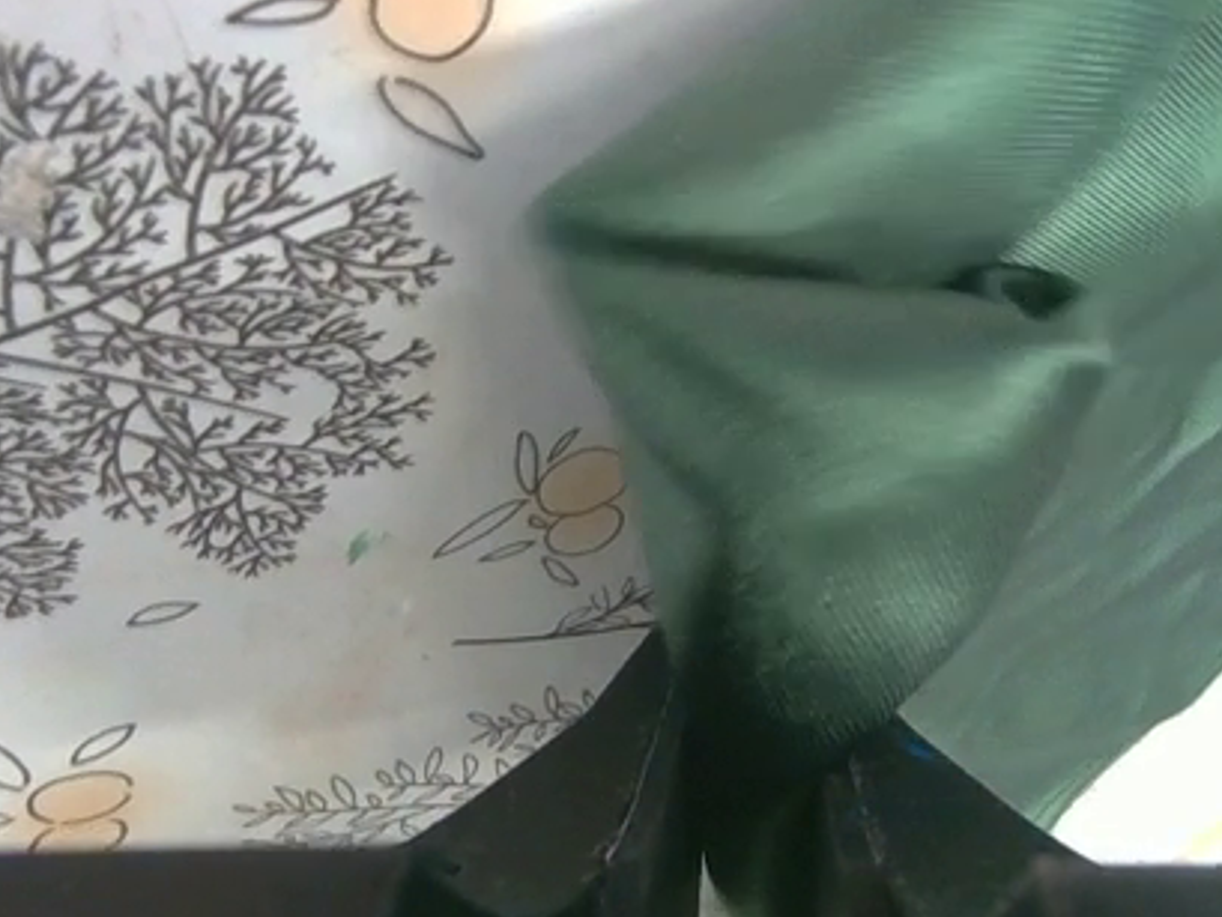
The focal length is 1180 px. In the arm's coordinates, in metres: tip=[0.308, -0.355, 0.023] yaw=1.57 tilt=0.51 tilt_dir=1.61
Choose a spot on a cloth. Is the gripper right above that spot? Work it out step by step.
Cloth: pixel (1074, 282)
Spot straight below the gripper: (730, 613)
Error right in the picture ≈ 0.044 m
Error up in the picture ≈ 0.040 m
Picture right, in the arm's axes = (cos(yaw), sin(yaw)) = (cos(1.57), sin(1.57)) = (0.001, 1.000)
Picture up, in the arm's axes = (-sin(yaw), cos(yaw)) = (-1.000, 0.001)
Move = error right * picture right + error up * picture up = 0.044 * (0.001, 1.000) + 0.040 * (-1.000, 0.001) = (-0.040, 0.044) m
Target = tip + move = (0.308, -0.355) + (-0.040, 0.044) = (0.268, -0.311) m
Distance to move = sqrt((-0.040)^2 + 0.044^2) = 0.059 m
Lined up (within 0.02 m)? 0.059 >= 0.02, so no
